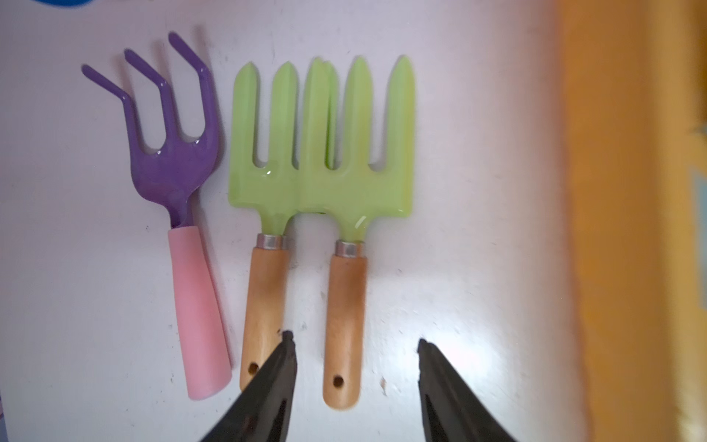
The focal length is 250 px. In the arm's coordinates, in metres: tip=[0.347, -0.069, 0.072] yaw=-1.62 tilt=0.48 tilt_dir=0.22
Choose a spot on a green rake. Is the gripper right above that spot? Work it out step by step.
Green rake: at (355, 191)
Going straight down, the gripper lands at: (365, 311)
Offset right in the image ≈ -0.005 m
Offset up in the image ≈ 0.065 m
Image right, in the arm's axes = (cos(yaw), sin(yaw)) = (cos(-1.62), sin(-1.62)) = (-0.049, -0.999)
Image up, in the arm's axes = (-sin(yaw), cos(yaw)) = (0.999, -0.049)
Move = offset right * image right + offset up * image up = -0.005 * (-0.049, -0.999) + 0.065 * (0.999, -0.049) = (0.065, 0.002) m
Target = tip + move = (0.347, -0.069) + (0.065, 0.002) = (0.412, -0.067) m
Distance to move = sqrt(0.065^2 + 0.002^2) = 0.065 m
Lined up (within 0.02 m)? 0.065 >= 0.02, so no
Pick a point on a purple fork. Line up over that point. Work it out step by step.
Purple fork: at (172, 165)
Going straight down, the gripper lands at: (365, 311)
Offset right in the image ≈ -0.131 m
Offset up in the image ≈ 0.085 m
Image right, in the arm's axes = (cos(yaw), sin(yaw)) = (cos(-1.62), sin(-1.62)) = (-0.049, -0.999)
Image up, in the arm's axes = (-sin(yaw), cos(yaw)) = (0.999, -0.049)
Move = offset right * image right + offset up * image up = -0.131 * (-0.049, -0.999) + 0.085 * (0.999, -0.049) = (0.091, 0.127) m
Target = tip + move = (0.347, -0.069) + (0.091, 0.127) = (0.438, 0.058) m
Distance to move = sqrt(0.091^2 + 0.127^2) = 0.156 m
Lined up to begin with (within 0.02 m)? 0.156 >= 0.02, so no
